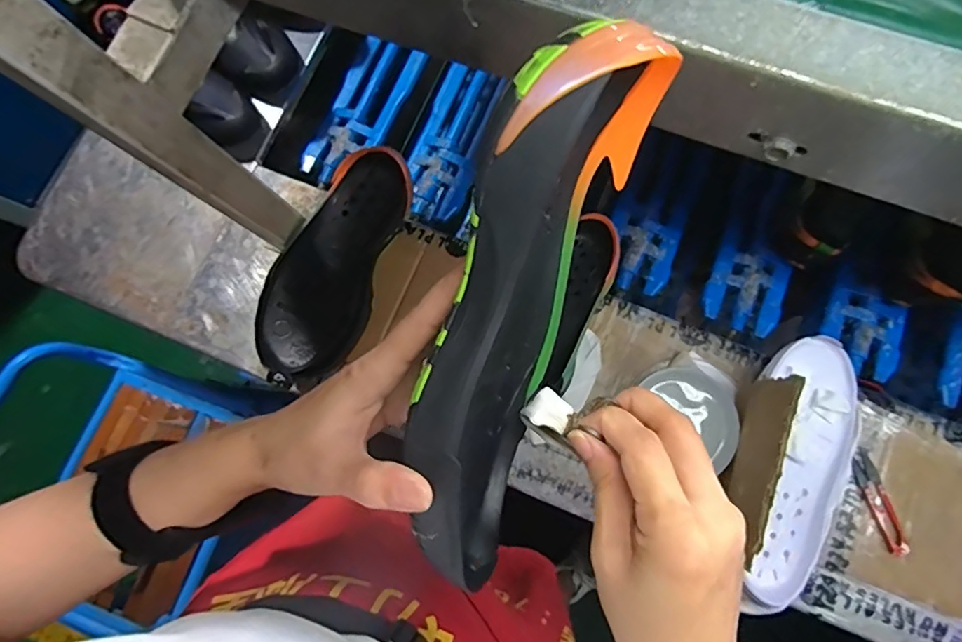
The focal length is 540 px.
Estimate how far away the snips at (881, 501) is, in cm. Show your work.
Edge pixels: (856, 451), (903, 556)
Physical span: about 11.8 cm
Span in pixels = sqrt((903 - 856)^2 + (556 - 451)^2) = 115 px
Distance = focal length * physical span / span in pixels = 540 * 11.8 / 115 = 55.4 cm
